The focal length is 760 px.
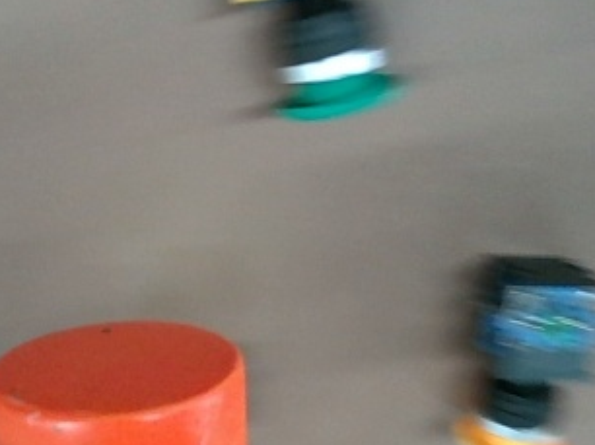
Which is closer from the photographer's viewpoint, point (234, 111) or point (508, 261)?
point (234, 111)

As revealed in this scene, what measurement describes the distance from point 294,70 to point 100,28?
65mm

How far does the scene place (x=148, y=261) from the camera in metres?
0.27

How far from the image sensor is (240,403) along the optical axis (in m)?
0.13

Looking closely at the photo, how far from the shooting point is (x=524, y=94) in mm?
274

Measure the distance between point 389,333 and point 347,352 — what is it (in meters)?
0.02

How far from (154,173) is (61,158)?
0.107 feet

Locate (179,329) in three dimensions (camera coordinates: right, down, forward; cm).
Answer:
(-2.4, 2.1, 14.8)

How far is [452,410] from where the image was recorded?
1.057 ft

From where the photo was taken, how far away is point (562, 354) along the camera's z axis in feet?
0.93

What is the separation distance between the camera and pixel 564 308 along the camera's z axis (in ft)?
0.91

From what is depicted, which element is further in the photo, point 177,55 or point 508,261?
point 508,261

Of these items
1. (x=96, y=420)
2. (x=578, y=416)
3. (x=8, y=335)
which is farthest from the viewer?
(x=578, y=416)

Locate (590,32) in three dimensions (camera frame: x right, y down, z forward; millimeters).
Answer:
(96, -63, 270)

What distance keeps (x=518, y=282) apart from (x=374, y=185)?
2.45 inches

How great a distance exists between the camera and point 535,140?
28.2cm

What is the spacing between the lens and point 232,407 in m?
0.13
